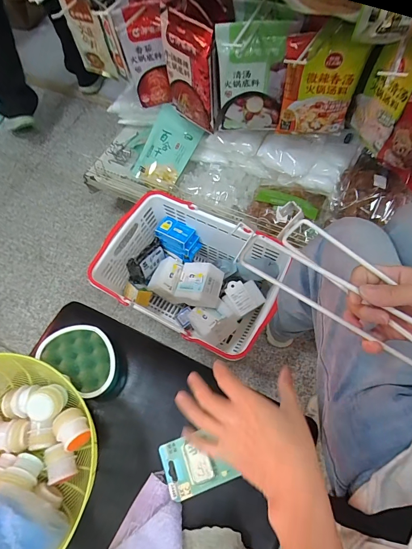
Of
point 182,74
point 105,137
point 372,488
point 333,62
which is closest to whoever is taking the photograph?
point 372,488

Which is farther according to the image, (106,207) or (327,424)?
(106,207)

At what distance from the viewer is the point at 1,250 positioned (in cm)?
108.2

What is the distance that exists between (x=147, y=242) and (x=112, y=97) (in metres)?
0.742

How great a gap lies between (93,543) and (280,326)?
523 millimetres

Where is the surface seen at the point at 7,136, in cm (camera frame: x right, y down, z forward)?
(-79.1, -54.9, 127.0)

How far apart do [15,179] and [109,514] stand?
1191 mm

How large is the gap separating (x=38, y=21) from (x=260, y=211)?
1368mm

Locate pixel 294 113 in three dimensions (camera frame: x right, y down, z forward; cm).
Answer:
(19.0, -34.6, 68.2)

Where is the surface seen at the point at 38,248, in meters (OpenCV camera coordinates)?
(-0.568, -0.087, 1.079)

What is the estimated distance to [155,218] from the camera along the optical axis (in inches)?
36.18

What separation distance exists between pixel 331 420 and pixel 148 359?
10.54 inches

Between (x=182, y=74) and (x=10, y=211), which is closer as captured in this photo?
(x=182, y=74)

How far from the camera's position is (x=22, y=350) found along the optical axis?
37.53 inches

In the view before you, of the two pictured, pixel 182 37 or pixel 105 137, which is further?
pixel 105 137

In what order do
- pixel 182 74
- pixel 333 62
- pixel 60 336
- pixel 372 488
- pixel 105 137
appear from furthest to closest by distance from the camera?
pixel 105 137 > pixel 182 74 > pixel 333 62 > pixel 60 336 > pixel 372 488

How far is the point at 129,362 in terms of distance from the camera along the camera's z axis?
1.599 feet

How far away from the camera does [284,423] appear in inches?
12.76

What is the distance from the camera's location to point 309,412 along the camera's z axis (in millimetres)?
785

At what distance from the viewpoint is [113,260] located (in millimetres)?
829

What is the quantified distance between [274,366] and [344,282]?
1.989 ft

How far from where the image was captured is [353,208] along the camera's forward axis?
0.764 metres

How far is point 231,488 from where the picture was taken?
403 mm
